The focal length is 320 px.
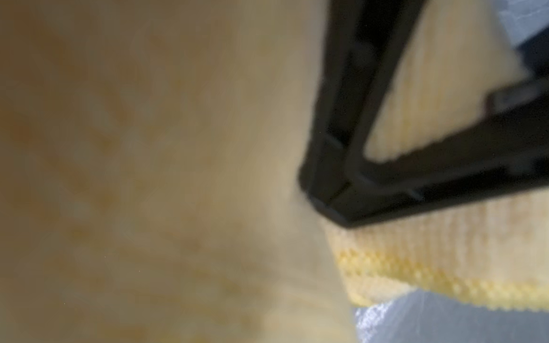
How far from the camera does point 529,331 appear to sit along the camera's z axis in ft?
0.386

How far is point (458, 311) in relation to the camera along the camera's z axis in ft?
0.377

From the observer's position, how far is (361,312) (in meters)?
0.108

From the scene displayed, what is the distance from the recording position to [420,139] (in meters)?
0.052

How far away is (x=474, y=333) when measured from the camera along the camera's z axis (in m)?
0.114

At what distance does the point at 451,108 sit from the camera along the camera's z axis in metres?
0.049

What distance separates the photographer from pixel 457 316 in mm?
114
